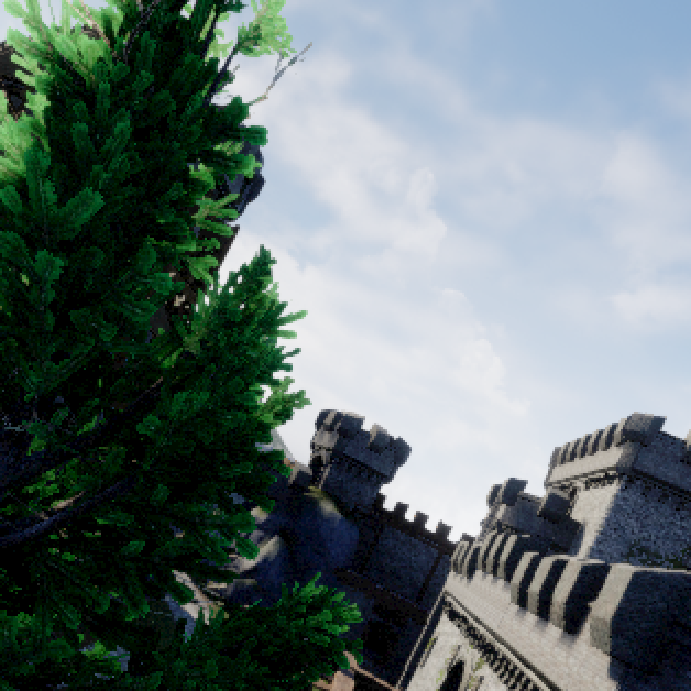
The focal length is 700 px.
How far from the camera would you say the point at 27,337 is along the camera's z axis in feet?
7.61

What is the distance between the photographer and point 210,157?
282 cm

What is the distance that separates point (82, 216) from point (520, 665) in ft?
76.5

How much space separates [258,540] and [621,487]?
83.0 ft

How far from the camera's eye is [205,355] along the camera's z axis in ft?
8.42

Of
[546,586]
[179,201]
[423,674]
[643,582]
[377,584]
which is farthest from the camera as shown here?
[377,584]

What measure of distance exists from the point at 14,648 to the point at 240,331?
1.45 m

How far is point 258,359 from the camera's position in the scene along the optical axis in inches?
90.2

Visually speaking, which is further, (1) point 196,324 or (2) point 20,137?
(1) point 196,324

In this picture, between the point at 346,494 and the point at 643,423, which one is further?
the point at 346,494

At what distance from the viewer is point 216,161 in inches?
111

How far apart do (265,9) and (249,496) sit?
201 cm

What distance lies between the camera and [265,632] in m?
2.49

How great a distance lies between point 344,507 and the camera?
58458 millimetres

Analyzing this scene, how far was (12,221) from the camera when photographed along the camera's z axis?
2.25m

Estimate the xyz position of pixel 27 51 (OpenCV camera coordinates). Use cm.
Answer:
(-115, -105, 245)

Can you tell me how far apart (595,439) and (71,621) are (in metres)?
57.0

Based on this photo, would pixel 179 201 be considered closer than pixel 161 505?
No

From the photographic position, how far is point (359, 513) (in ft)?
193

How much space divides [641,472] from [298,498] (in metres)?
24.3

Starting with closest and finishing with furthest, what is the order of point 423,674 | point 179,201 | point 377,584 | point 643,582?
point 179,201, point 643,582, point 423,674, point 377,584

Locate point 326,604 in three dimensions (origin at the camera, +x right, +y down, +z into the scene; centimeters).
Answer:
(-8, 98, 263)

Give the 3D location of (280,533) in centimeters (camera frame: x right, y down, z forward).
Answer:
(-537, 1496, 5465)
